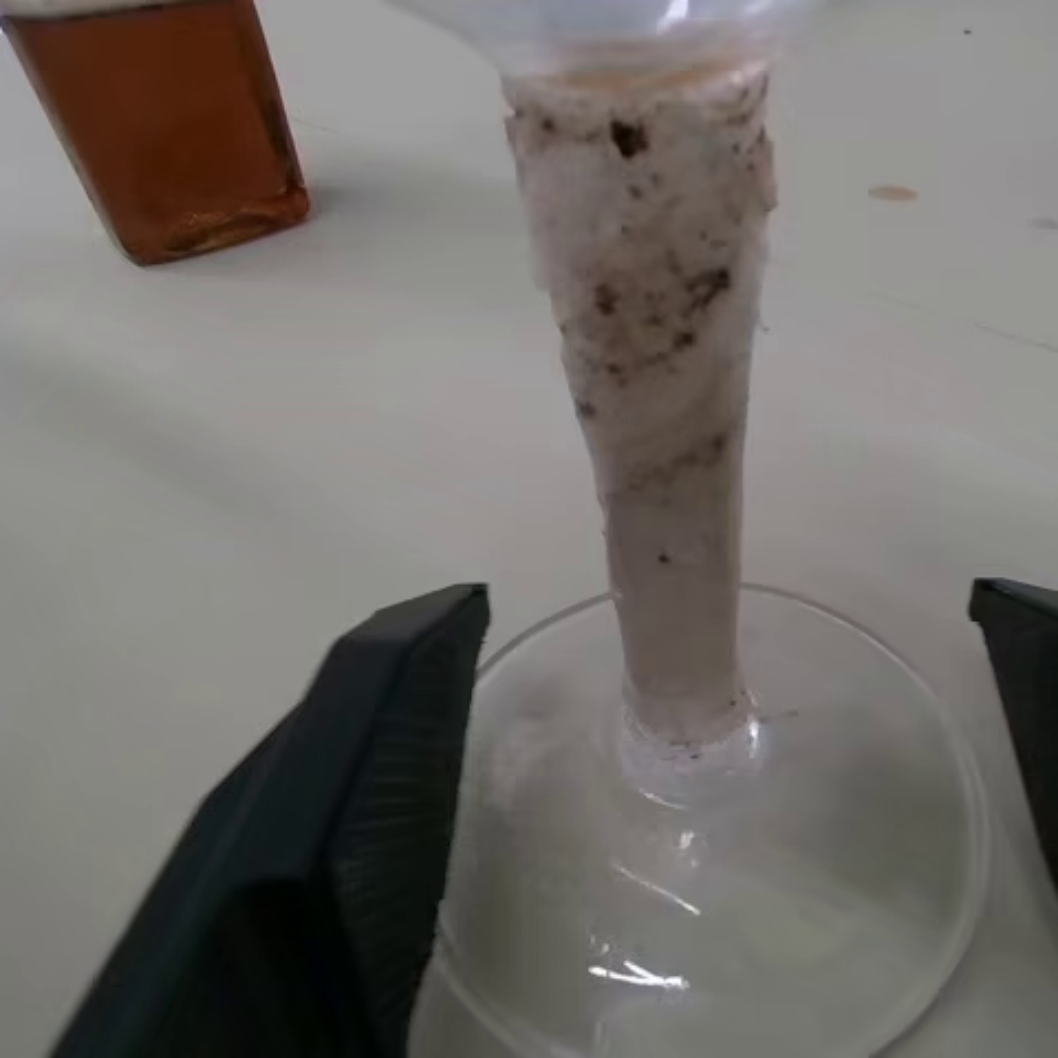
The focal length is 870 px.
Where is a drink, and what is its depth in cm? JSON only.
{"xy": [159, 93], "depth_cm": 22.9}
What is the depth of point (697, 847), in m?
0.106
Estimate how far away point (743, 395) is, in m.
0.077
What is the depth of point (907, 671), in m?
0.121
